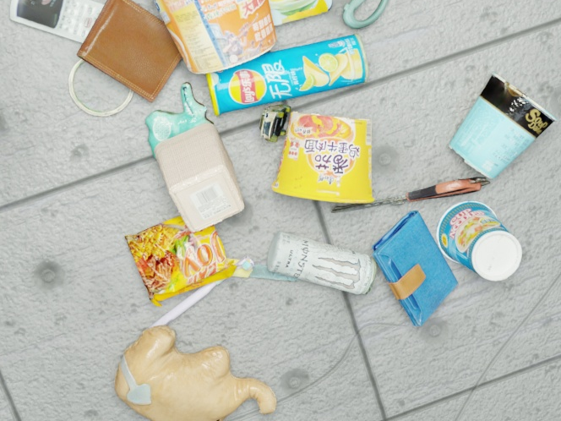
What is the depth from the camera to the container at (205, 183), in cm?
101.3
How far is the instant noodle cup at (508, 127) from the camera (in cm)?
107.2
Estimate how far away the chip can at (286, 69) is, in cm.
103.6
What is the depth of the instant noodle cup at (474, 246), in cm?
108.9
